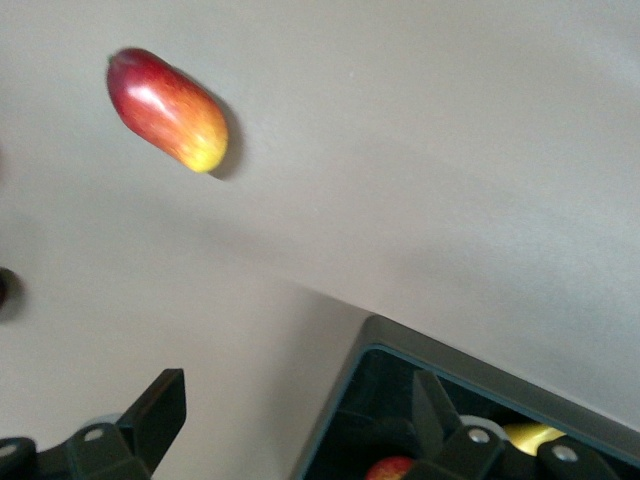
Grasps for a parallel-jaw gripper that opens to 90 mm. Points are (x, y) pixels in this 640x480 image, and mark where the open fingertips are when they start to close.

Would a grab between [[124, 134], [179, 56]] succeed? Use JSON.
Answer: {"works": true}

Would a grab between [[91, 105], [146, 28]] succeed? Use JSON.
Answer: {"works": false, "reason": "slips"}

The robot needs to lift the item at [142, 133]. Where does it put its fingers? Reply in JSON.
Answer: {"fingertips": [[147, 152], [198, 69]]}

